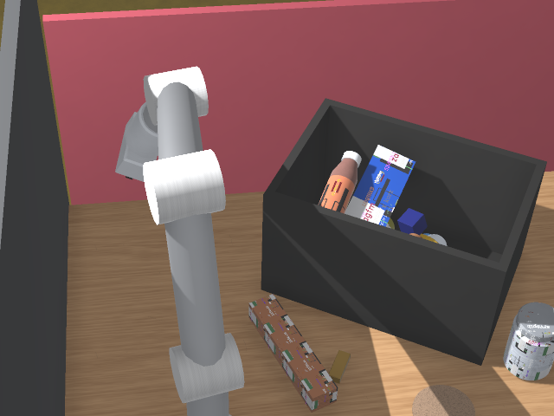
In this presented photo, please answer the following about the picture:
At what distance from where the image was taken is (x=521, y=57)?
205.0 centimetres

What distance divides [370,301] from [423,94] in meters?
0.586

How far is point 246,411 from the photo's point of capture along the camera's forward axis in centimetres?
157.8

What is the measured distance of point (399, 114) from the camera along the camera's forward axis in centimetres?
211.4

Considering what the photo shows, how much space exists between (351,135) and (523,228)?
0.351 m

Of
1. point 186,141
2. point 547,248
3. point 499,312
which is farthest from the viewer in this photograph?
point 547,248

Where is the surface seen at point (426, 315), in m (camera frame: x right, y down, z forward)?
(0.232, 0.166, 1.624)

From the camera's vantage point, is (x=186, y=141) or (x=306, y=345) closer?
(x=186, y=141)

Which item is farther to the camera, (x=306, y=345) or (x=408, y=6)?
(x=408, y=6)

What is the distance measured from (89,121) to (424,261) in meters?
0.790

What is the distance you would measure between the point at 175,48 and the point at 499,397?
2.793ft

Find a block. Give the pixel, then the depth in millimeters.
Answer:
[412,222], 1641 millimeters

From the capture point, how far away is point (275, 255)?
1677 mm

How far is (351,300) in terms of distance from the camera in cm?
167.4

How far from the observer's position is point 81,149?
2.071 meters

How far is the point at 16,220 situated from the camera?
1.203m

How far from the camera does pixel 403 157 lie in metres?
1.727

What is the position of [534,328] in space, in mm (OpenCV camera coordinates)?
(385, 179, 1565)
